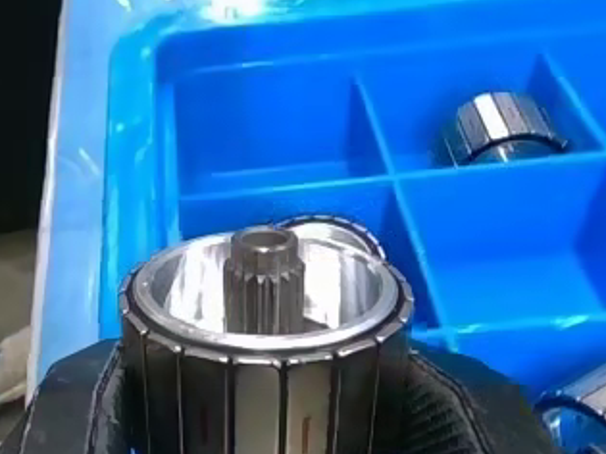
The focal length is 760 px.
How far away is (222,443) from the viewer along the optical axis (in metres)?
0.083

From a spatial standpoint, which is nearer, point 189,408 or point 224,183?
point 189,408

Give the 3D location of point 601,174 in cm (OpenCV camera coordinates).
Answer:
(7.1, -1.2, 20.1)

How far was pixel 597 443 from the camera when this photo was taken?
157 millimetres

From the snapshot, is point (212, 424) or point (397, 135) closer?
point (212, 424)

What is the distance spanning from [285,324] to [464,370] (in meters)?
0.020

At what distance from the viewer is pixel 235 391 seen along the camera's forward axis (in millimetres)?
80

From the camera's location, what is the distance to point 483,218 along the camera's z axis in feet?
0.666

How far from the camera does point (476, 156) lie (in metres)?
0.212

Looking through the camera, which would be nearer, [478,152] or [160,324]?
[160,324]

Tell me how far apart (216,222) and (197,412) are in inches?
4.16

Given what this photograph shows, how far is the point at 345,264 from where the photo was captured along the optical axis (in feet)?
0.321

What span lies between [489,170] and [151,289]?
0.401ft

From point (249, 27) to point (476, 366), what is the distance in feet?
0.457

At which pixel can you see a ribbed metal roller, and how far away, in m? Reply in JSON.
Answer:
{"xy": [268, 343], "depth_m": 0.081}

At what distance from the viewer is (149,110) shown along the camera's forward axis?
7.38 inches

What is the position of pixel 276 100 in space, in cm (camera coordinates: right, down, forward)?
(-0.8, -3.5, 21.9)

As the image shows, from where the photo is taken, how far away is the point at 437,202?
0.197m
